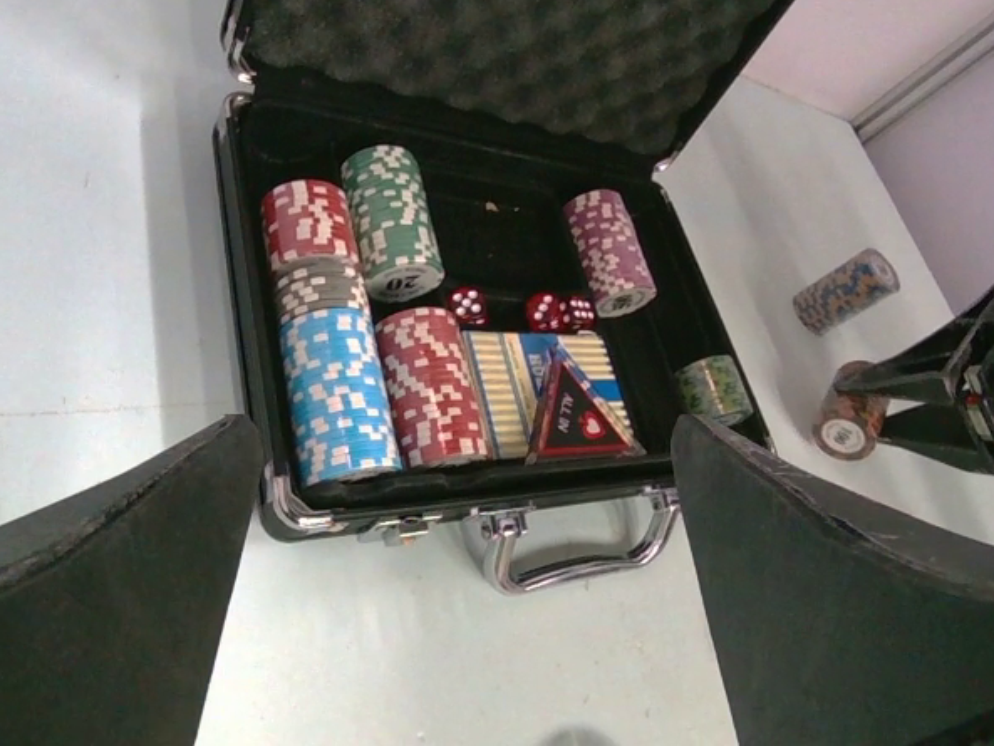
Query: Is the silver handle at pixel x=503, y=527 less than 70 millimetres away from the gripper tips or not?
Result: no
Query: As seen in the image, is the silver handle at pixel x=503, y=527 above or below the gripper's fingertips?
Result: below
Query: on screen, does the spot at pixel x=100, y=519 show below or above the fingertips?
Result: below
